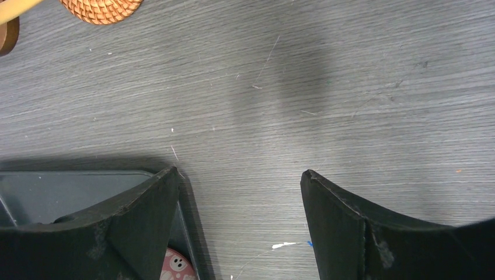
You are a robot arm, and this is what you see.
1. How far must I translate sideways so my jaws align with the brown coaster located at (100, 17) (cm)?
Roughly 12 centimeters left for the brown coaster located at (100, 17).
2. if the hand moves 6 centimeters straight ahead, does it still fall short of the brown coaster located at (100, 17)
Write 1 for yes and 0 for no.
1
